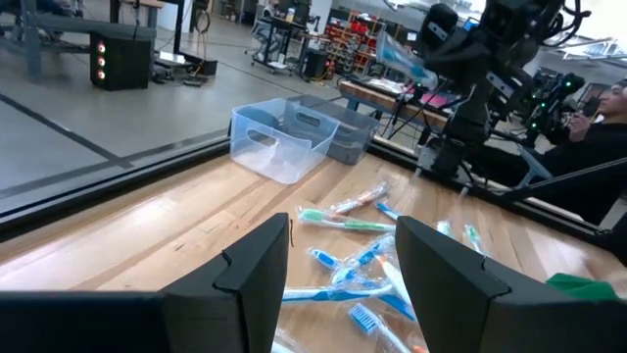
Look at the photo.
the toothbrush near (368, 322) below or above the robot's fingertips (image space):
below
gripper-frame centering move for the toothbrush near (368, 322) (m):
0.038 to the right, then 0.166 down
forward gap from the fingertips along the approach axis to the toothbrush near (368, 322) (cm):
13.2
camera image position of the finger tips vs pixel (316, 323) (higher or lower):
higher
